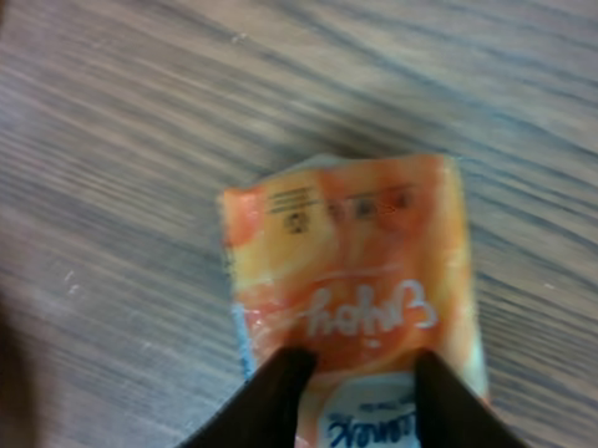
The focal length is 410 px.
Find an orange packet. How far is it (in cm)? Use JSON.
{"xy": [345, 232], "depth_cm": 8.5}
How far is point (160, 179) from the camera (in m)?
0.11
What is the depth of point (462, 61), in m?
0.10
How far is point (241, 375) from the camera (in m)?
0.12
